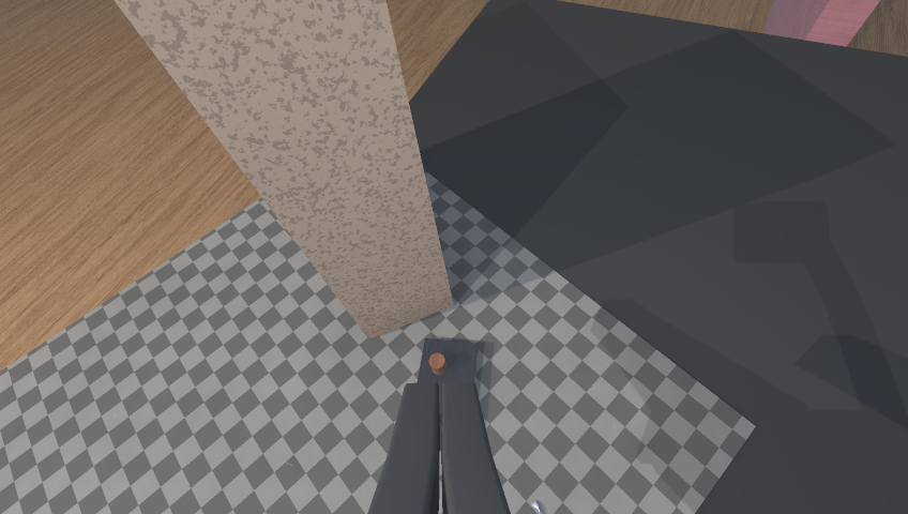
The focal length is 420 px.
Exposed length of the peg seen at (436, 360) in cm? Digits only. 1.4
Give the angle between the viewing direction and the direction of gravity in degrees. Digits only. 32
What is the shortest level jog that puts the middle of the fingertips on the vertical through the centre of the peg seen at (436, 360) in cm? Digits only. 6.3
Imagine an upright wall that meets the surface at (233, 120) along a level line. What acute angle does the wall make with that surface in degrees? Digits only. 0
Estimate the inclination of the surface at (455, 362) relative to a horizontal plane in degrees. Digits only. 0
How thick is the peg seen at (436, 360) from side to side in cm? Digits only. 1.0
